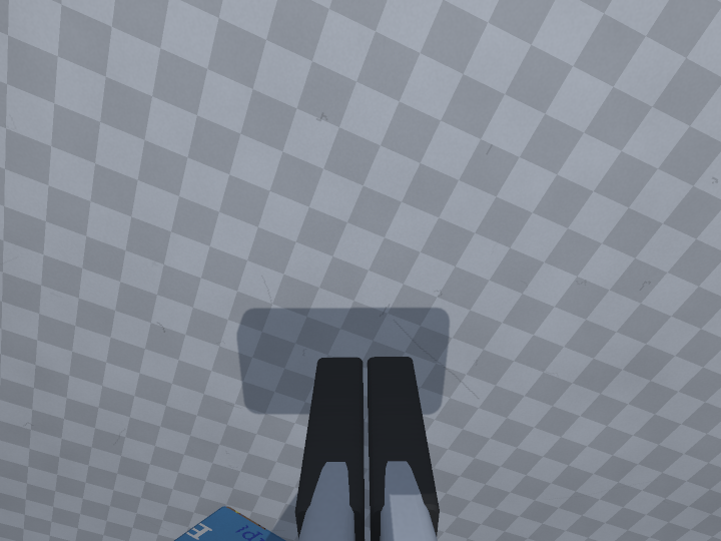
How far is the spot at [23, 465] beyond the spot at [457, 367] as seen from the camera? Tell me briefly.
Approximately 3.2 cm.

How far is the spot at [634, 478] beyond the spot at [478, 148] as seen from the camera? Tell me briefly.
Approximately 5.8 cm.

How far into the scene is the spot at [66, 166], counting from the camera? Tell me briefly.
12.1 cm, roughly.

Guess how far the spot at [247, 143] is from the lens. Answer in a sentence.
The depth is 11.7 cm.

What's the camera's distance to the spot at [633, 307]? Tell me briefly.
Maybe 13.6 cm.

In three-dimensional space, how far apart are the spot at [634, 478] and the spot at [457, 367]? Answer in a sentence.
I get 9.9 cm.

